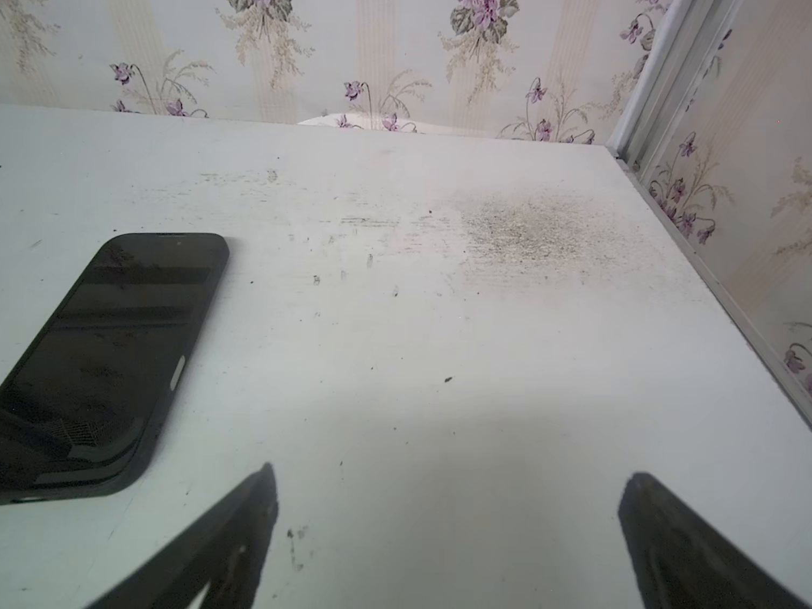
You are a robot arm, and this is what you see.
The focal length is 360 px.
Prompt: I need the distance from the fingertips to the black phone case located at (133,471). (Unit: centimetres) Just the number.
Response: 15.1

